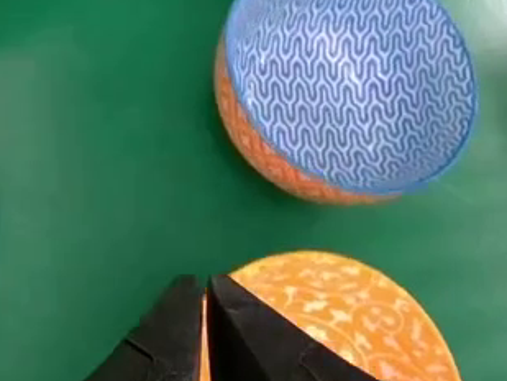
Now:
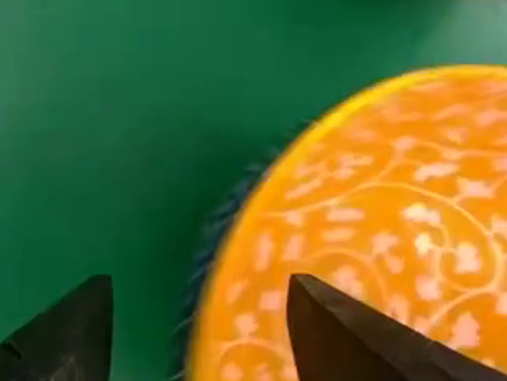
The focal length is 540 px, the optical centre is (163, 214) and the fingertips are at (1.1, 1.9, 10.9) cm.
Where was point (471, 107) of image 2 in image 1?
[314, 270]
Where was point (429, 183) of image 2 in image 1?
[314, 313]
